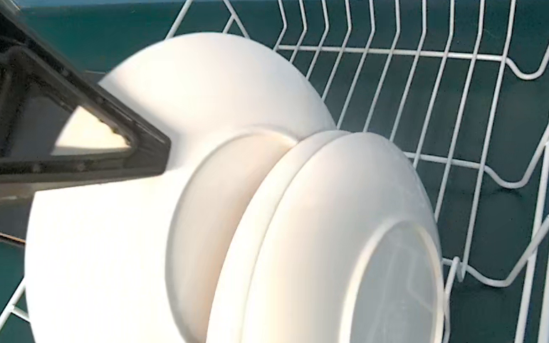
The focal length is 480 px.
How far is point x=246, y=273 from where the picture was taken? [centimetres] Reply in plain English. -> Maybe 18.2 centimeters.
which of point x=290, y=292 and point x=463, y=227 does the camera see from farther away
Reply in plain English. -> Point x=463, y=227 is farther.
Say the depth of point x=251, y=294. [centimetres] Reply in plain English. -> Depth: 17.9 centimeters.
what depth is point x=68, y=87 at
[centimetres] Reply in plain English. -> About 17.4 centimeters.
